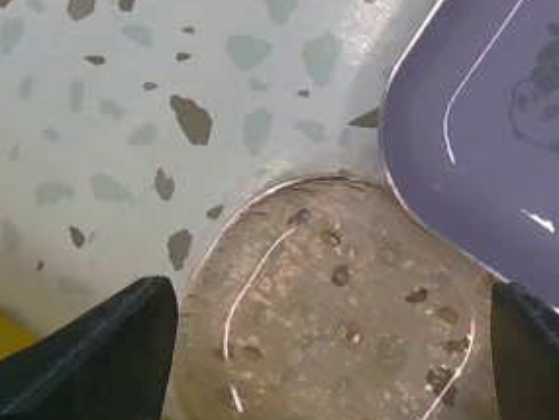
The spot at (85,142) sits 35 cm from the camera.
From the lens, the spot at (310,95) is about 33 cm away.
From the lens, the spot at (546,342) is about 11 cm away.
The actual distance between the spot at (454,234) and the spot at (81,387) is close to 22 cm.
The picture puts the spot at (144,366) at a depth of 13 cm.
As the crow flies, the spot at (85,142) to the spot at (469,230) is 17 cm.
The z-distance from the camera to the spot at (81,387) is 10 cm.
The distance between the lens and the spot at (454,234) is 30 cm.
